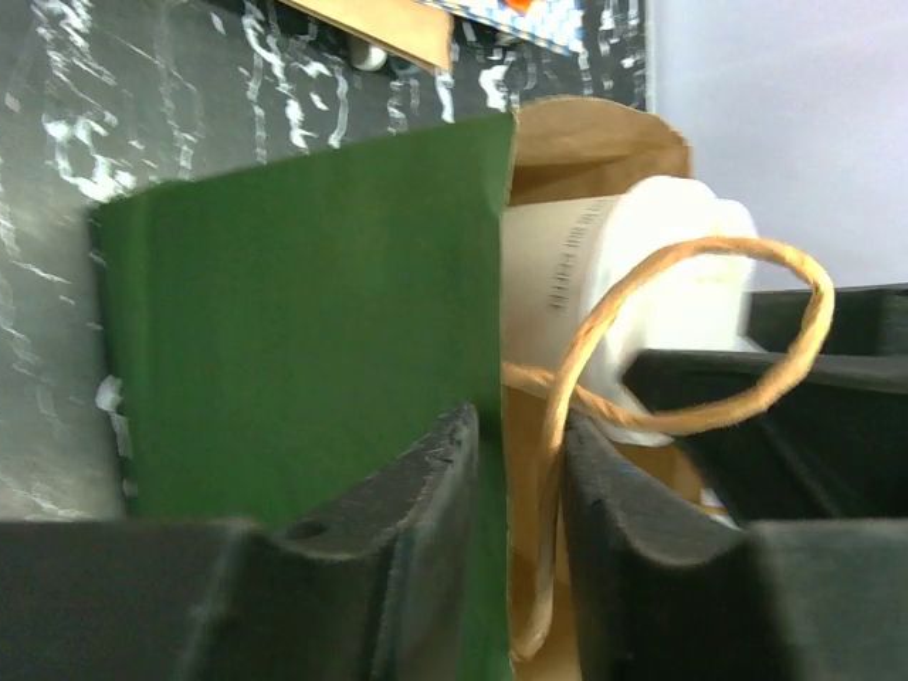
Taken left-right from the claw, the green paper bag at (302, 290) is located 7.2 cm left.
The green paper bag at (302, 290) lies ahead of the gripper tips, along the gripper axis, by 6.3 cm.
